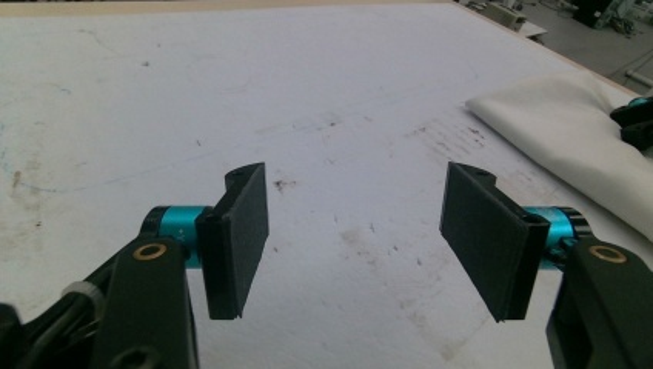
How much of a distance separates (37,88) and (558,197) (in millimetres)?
359

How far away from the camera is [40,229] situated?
147mm

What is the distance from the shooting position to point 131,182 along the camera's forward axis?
0.577 feet

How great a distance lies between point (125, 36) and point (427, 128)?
263 millimetres

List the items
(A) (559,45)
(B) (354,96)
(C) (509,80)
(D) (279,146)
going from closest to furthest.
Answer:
(D) (279,146), (B) (354,96), (C) (509,80), (A) (559,45)

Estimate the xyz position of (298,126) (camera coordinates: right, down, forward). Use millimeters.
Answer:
(-20, -41, 238)

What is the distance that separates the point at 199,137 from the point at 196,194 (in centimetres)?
4.8

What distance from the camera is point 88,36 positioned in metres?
0.27

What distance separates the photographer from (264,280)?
0.15m

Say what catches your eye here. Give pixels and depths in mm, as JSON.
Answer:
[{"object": "cloth", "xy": [569, 131], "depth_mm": 290}]

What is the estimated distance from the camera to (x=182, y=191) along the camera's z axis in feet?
0.59

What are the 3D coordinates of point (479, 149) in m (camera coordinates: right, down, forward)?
(0.122, -0.028, 0.265)

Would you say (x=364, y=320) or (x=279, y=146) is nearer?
(x=364, y=320)

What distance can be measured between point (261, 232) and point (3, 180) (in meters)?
0.15

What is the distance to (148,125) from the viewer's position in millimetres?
208

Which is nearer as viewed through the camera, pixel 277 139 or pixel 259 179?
pixel 259 179

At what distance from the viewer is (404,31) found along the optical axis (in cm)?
42.4

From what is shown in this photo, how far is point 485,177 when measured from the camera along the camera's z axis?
0.321 ft
